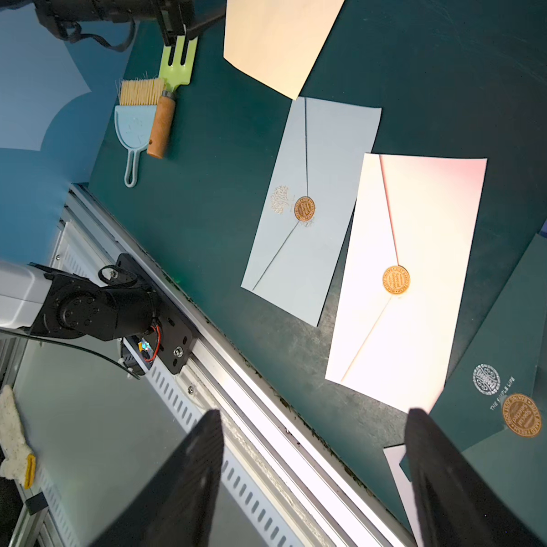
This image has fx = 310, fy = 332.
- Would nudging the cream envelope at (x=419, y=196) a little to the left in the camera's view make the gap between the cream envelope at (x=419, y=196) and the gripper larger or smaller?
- smaller
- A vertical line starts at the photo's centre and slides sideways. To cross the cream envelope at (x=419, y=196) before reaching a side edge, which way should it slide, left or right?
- right
